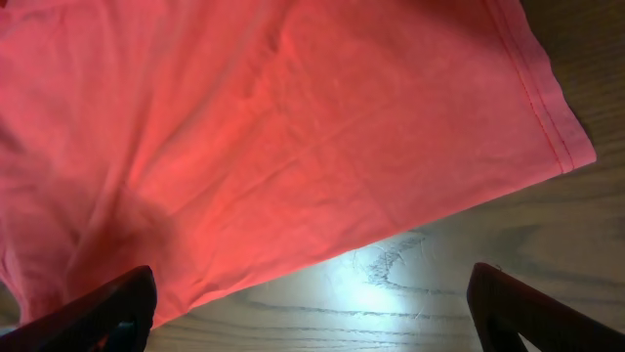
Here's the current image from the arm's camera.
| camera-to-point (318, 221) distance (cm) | 27.3 |
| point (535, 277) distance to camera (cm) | 23.2 |
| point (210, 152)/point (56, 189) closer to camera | point (210, 152) |
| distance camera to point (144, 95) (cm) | 29.2 |
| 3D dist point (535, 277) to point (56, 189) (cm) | 46.3 |
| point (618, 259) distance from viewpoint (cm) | 21.5 |
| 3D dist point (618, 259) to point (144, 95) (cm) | 39.5 |
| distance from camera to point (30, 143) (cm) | 34.3 |
